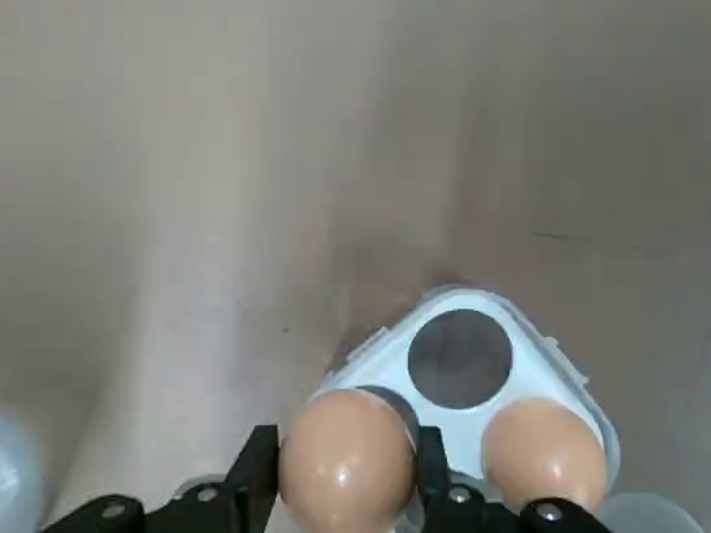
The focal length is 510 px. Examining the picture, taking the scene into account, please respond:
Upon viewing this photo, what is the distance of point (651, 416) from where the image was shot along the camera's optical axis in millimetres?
217

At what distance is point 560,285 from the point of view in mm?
216

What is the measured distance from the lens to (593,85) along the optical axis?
20.9 cm

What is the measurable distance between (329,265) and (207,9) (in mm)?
119

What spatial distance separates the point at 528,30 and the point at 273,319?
0.536 feet

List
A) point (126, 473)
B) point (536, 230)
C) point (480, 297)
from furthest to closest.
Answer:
1. point (126, 473)
2. point (536, 230)
3. point (480, 297)

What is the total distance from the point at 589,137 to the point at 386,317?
115mm

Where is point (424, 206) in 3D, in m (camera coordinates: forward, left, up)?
(0.218, -0.030, 0.026)

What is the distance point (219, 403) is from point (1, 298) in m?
0.110

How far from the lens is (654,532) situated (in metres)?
0.219

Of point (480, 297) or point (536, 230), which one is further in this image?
point (536, 230)

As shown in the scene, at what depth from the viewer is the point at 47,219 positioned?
0.756ft

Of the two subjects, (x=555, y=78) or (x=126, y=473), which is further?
(x=126, y=473)

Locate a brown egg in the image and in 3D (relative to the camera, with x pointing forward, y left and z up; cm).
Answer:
(346, 473), at (12.8, 0.2, -5.4)

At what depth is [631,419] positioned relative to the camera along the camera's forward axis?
218mm

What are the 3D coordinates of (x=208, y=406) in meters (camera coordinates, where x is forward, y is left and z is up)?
(0.232, 0.068, -0.065)

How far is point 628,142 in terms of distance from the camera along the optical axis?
21.0 centimetres

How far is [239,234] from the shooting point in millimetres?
225
